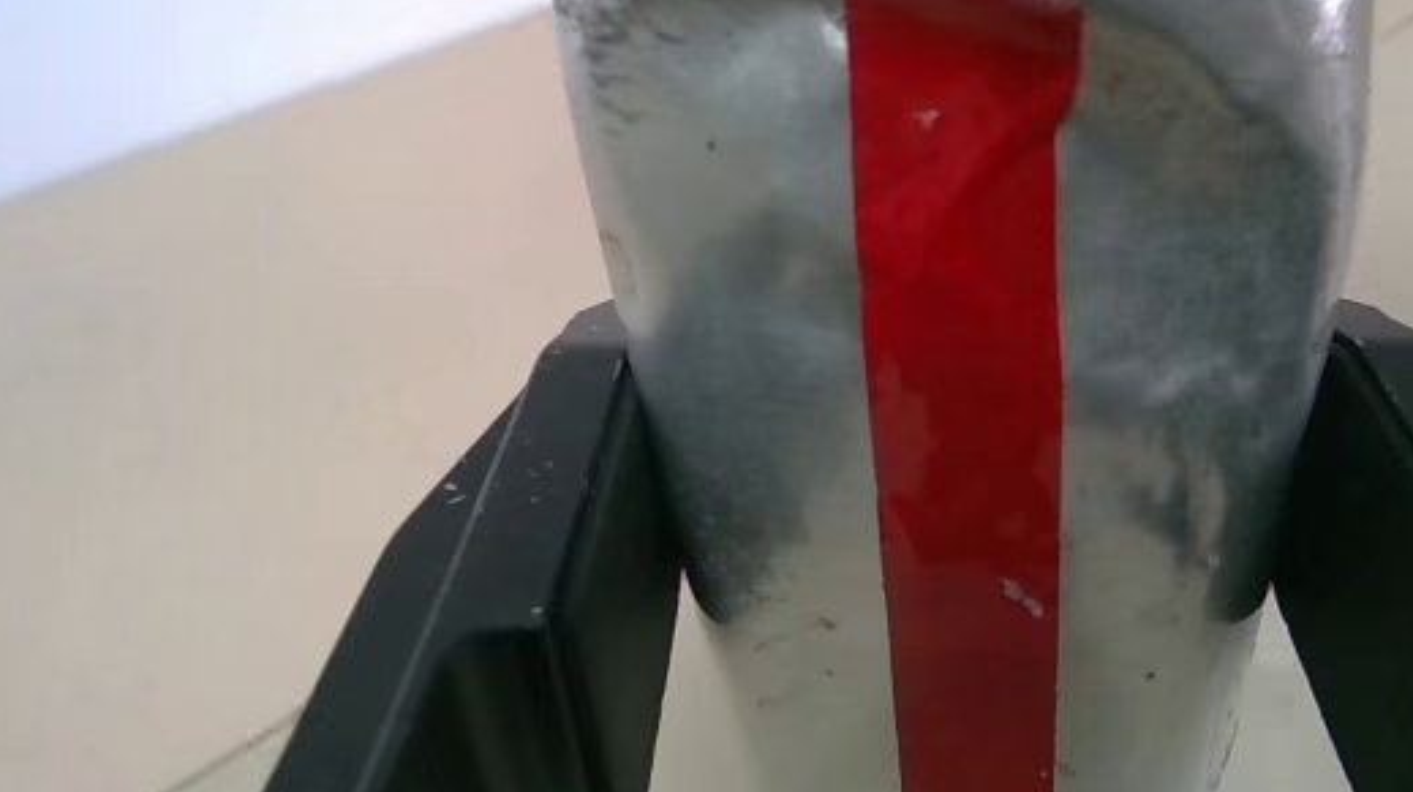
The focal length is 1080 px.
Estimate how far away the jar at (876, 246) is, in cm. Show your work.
True size ≈ 4.6 cm
Opposite edges: (603, 246), (1346, 246)
Size in pixels = 1346 − 603 = 743 px
Distance from the camera = focal length × true size ÷ size in pixels = 1080 × 4.6 ÷ 743 = 6.7 cm
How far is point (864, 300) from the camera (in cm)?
6.1
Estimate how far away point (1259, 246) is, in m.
0.06
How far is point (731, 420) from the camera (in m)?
0.07
